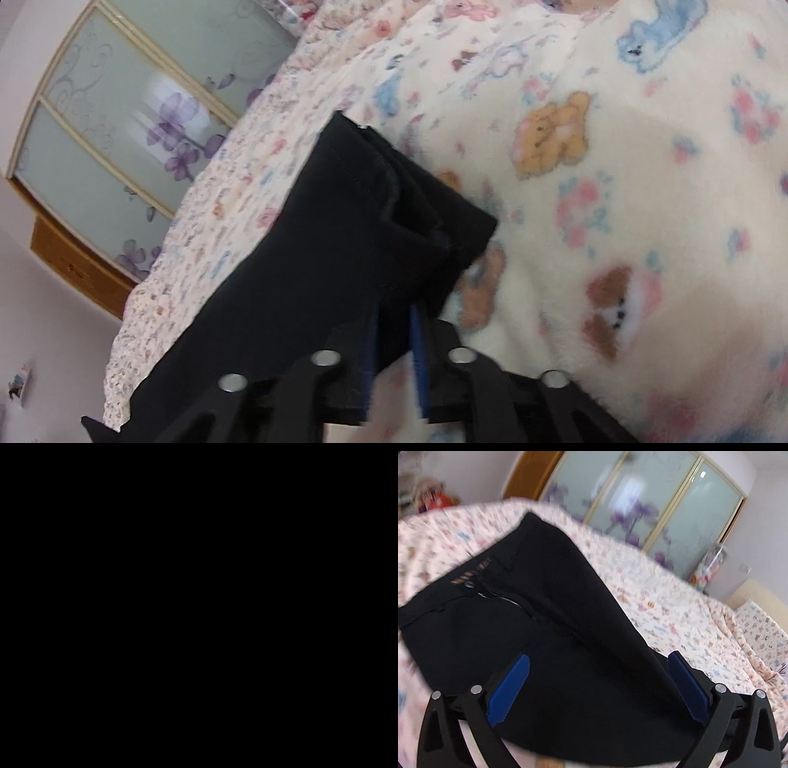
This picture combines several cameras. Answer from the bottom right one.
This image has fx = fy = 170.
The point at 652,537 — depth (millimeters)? 1943 mm
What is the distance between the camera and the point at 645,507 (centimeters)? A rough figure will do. 176 cm
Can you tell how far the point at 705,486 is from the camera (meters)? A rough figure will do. 1.41 m
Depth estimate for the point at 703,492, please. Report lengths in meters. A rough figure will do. 1.46 m
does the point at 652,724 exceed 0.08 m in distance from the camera Yep
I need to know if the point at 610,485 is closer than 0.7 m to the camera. Nope
